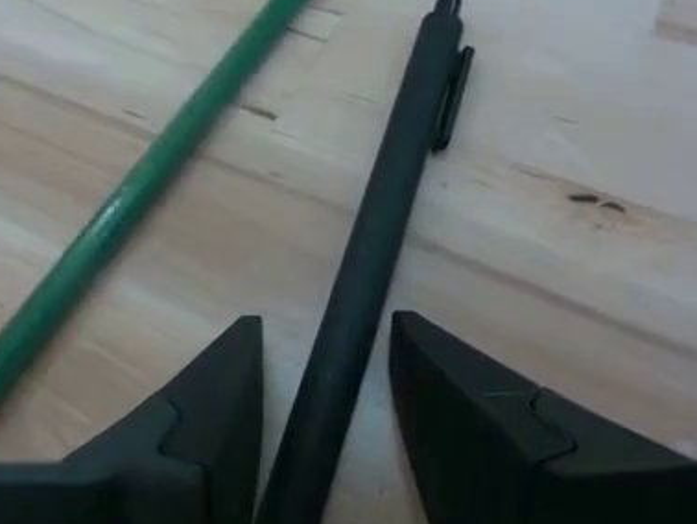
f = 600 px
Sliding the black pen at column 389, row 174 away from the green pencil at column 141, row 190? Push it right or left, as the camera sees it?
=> Right.
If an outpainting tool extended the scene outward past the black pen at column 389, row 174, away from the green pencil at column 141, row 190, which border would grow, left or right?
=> Right.
